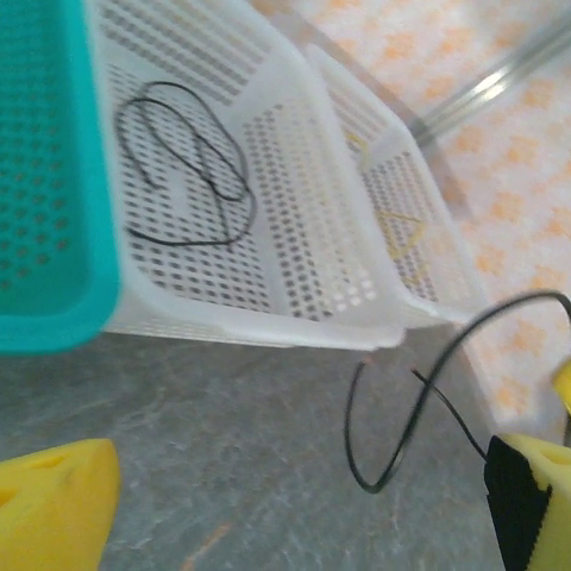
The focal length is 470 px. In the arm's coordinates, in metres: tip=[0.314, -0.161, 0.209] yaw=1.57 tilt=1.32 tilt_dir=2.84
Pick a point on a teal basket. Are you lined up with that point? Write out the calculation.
Teal basket: at (19, 273)
Going straight down, the gripper lands: left of the image
Error right in the image ≈ -0.043 m (measured parallel to the ground, though from here the point appears right of the landing spot)
Error up in the image ≈ 0.105 m
Image right, in the arm's axes = (cos(yaw), sin(yaw)) = (cos(1.57), sin(1.57)) = (0.001, 1.000)
Image up, in the arm's axes = (-sin(yaw), cos(yaw)) = (-1.000, 0.001)
Move = error right × image right + error up × image up = -0.043 × (0.001, 1.000) + 0.105 × (-1.000, 0.001) = (-0.105, -0.043) m
New position = tip + move = (0.314, -0.161) + (-0.105, -0.043) = (0.209, -0.204) m
Distance to move = √((-0.105)² + (-0.043)²) = 0.113 m
Lined up (within 0.02 m)? 0.113 ≥ 0.02, so no
